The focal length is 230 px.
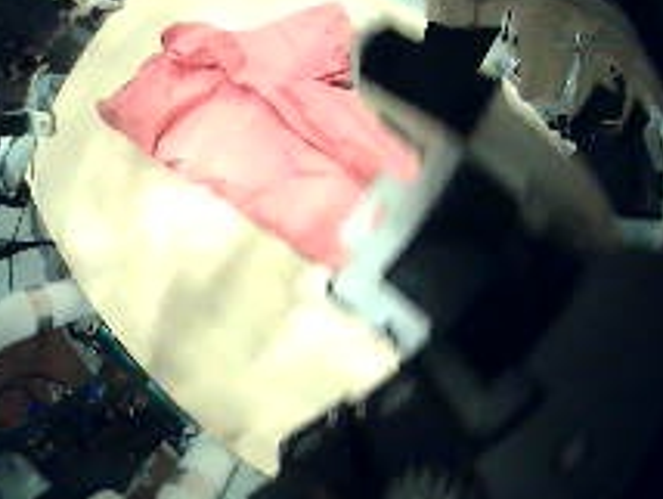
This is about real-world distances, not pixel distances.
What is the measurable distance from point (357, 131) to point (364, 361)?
28.0 centimetres

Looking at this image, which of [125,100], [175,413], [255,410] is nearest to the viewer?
[125,100]

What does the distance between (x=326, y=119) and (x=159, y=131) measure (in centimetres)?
21.3

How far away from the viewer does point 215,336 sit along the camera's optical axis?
0.300 meters

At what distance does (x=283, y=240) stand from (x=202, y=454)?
0.419 meters

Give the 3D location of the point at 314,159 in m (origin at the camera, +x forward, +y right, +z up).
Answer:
(0.262, -0.017, 0.104)

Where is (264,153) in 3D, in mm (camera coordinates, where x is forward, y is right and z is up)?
(249, -73, 112)

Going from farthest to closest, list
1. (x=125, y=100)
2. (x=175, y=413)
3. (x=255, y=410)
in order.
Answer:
(x=175, y=413)
(x=255, y=410)
(x=125, y=100)

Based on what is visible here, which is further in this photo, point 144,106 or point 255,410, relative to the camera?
point 255,410

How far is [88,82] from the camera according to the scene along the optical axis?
240 millimetres

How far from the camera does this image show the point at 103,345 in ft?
1.171

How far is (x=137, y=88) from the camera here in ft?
0.602

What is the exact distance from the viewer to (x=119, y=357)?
0.360 m

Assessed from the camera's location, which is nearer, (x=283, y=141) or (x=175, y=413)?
(x=283, y=141)

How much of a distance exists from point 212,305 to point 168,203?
0.166 m

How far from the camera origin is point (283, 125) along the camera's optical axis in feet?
0.838

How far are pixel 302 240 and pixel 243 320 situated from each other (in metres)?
0.141

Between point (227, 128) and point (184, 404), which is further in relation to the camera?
point (184, 404)

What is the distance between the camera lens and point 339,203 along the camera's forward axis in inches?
10.81

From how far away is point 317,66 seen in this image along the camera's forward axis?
0.811 feet

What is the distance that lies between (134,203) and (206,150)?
0.173m

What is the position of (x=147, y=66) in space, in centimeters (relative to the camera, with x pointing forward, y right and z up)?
(18.5, -21.9, 24.3)

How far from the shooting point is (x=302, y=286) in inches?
11.47
